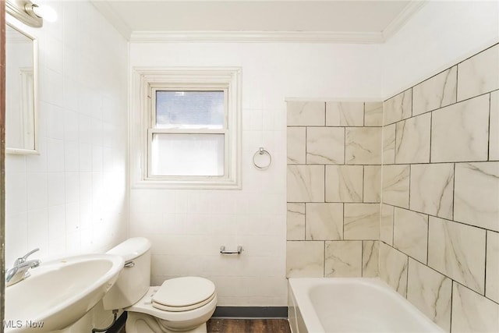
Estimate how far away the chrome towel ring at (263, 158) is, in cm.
180.9
